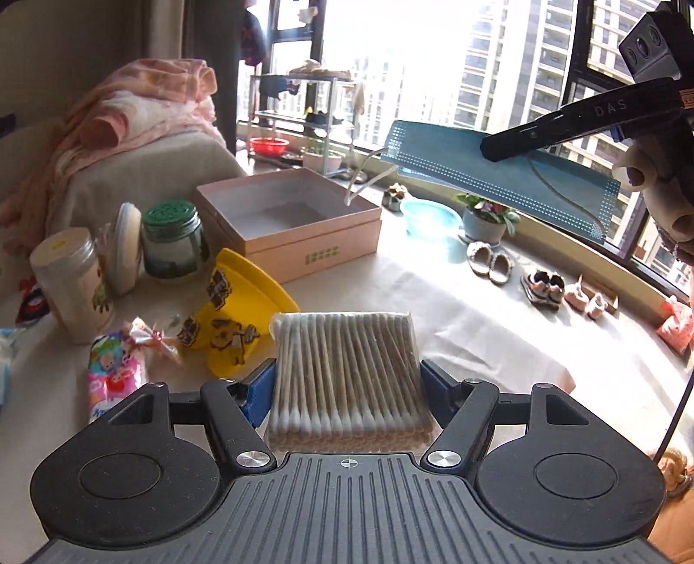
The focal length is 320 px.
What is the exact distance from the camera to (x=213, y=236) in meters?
0.387

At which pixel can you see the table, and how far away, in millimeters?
(499,347), 326 millimeters

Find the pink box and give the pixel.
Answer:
(291,221)

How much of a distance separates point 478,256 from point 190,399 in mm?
1621

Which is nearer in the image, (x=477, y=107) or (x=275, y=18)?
(x=477, y=107)

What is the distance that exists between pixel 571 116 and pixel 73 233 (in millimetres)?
412

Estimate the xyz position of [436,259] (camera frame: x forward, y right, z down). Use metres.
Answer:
(1.532, 0.432, -0.132)

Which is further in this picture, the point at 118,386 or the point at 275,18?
the point at 275,18

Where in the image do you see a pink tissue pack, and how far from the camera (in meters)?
(113, 378), 0.207 meters

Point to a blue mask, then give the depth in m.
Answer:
[499, 178], 0.194 m

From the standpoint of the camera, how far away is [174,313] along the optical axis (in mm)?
312

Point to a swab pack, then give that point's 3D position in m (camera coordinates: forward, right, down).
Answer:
(347, 369), at (0.129, 0.000, 0.034)

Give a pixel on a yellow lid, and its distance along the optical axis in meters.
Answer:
[243,304], 0.257 meters

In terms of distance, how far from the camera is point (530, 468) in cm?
5.1

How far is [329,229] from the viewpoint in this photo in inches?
14.83

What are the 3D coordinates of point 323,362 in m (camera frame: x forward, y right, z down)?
(0.132, -0.010, 0.032)

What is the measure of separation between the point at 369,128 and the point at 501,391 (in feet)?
8.059

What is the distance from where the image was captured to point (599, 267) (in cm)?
149.9

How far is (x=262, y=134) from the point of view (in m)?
2.855

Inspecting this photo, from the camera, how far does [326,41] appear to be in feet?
7.040

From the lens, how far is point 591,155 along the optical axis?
1.431 m

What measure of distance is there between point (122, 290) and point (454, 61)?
8.125ft

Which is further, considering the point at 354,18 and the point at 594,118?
the point at 354,18
